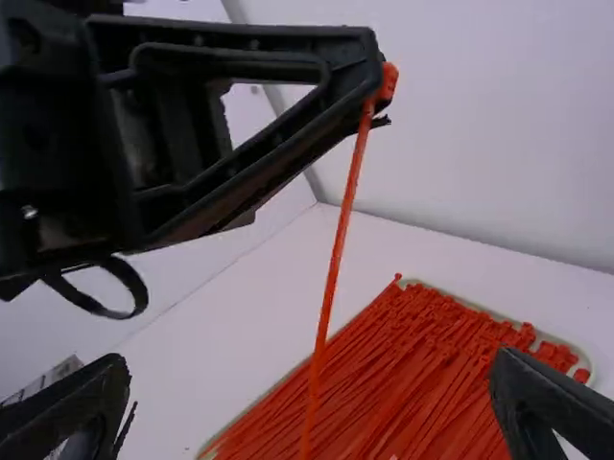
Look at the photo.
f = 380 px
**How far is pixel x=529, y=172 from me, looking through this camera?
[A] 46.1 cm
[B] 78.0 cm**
[A] 46.1 cm

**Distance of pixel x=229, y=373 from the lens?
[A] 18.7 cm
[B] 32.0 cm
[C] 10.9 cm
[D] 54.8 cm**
[D] 54.8 cm

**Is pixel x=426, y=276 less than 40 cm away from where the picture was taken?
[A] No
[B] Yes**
[A] No

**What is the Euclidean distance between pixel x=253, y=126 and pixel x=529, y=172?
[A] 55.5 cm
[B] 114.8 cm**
[A] 55.5 cm

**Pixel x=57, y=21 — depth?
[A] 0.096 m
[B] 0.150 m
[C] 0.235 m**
[A] 0.096 m

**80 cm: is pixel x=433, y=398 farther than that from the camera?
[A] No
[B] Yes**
[A] No

